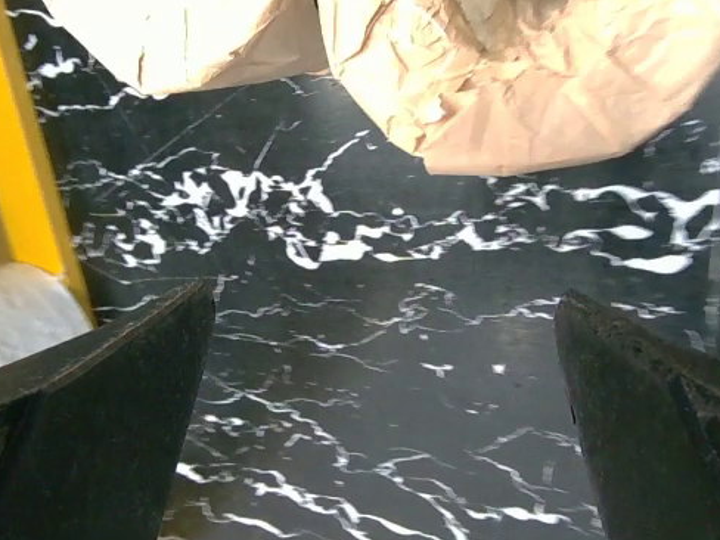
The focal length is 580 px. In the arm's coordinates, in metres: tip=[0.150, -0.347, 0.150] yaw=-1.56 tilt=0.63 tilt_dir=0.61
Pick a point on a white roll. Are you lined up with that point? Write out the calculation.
White roll: pixel (6, 312)
Where the gripper would land, going straight down: (499, 169)
Offset right in the picture ≈ -0.293 m
Offset up in the picture ≈ -0.109 m
Picture right, in the arm's axes = (cos(yaw), sin(yaw)) = (cos(-1.56), sin(-1.56)) = (0.011, -1.000)
Picture up, in the arm's axes = (-sin(yaw), cos(yaw)) = (1.000, 0.011)
Move = offset right × picture right + offset up × picture up = -0.293 × (0.011, -1.000) + (-0.109) × (1.000, 0.011) = (-0.112, 0.292) m
Target = tip + move = (0.150, -0.347) + (-0.112, 0.292) = (0.038, -0.055) m
Distance to move = √((-0.112)² + 0.292²) = 0.313 m
Lined up (within 0.02 m)? 0.313 ≥ 0.02, so no
